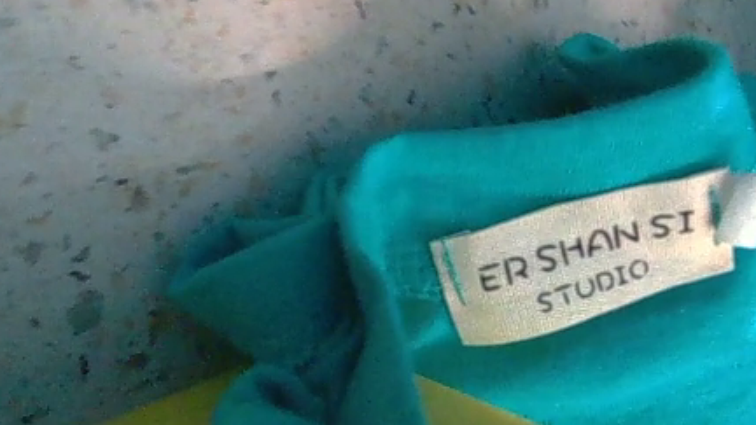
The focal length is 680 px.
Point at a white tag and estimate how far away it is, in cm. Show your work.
Location: (545, 271)
Edge pixels: (447, 300), (712, 222)
Span in the image = √((712 − 447)² + (300 − 222)²) = 276 px
True span ≈ 3.8 cm
Depth = focal length × true span ÷ span in the image = 680 × 3.8 ÷ 276 = 9.4 cm
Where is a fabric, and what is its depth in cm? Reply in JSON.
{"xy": [685, 382], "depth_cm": 9.5}
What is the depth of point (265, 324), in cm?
8.3
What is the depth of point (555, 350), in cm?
9.1
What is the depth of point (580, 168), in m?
0.087
